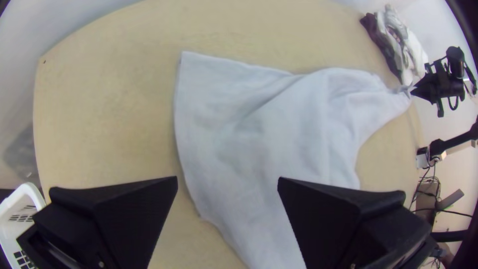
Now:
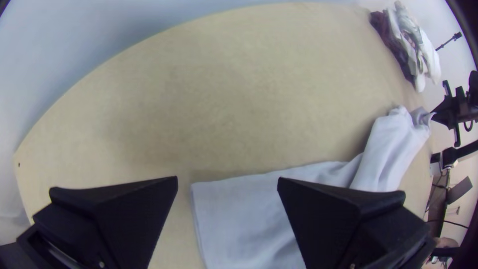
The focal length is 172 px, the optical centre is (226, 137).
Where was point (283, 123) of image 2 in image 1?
[253, 44]
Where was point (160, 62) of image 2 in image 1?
[179, 5]
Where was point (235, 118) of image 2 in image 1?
[220, 34]
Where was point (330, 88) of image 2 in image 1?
[297, 38]
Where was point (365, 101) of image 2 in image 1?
[333, 58]
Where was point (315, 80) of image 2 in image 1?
[285, 31]
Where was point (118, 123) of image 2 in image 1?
[144, 29]
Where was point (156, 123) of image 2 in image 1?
[169, 30]
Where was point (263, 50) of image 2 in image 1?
[248, 9]
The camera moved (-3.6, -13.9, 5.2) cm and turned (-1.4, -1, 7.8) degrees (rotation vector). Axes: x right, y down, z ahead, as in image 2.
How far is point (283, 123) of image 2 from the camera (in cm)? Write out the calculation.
Match in image 1: (253, 44)
Lens distortion: too large to triangulate
Estimated depth ≈ 17.8 cm
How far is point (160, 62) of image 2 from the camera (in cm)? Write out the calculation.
Match in image 1: (179, 5)
Lens distortion: too large to triangulate
Estimated depth ≈ 17.0 cm
